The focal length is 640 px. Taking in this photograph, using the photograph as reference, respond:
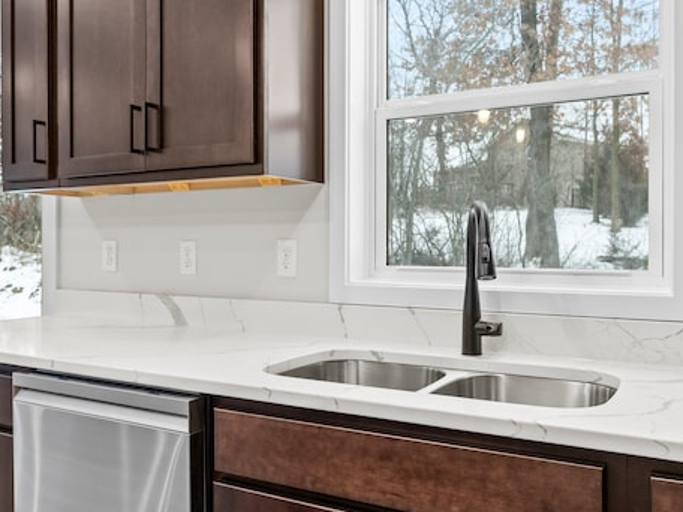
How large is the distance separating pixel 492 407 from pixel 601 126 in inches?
38.3

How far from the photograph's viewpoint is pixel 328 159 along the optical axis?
201 centimetres

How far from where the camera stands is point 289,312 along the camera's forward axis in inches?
81.0

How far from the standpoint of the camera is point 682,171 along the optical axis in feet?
4.92

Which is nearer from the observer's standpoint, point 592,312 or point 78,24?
point 592,312

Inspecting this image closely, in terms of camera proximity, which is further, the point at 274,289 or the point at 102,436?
the point at 274,289

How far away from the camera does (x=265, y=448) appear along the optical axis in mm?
1316

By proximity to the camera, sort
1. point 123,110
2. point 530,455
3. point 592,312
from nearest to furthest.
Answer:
point 530,455, point 592,312, point 123,110

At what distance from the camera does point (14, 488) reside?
1.71 m

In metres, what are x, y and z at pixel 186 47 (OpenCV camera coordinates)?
(-0.44, -0.59, 1.85)

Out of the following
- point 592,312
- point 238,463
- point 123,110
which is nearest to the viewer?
point 238,463

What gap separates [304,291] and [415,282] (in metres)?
0.36

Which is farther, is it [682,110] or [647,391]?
[682,110]

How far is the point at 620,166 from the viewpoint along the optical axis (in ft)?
5.58

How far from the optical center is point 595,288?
5.52ft

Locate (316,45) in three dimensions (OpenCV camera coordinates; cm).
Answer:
(-7, -64, 198)

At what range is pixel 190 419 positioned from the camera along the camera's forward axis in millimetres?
1386

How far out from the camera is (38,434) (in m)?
1.64

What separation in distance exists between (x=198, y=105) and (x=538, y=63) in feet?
3.19

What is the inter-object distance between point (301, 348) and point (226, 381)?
1.44 feet

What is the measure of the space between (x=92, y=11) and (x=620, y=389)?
6.07 ft

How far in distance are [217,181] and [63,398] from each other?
0.78 meters

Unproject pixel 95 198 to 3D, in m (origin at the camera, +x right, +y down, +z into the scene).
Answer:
(-0.95, -0.22, 2.53)
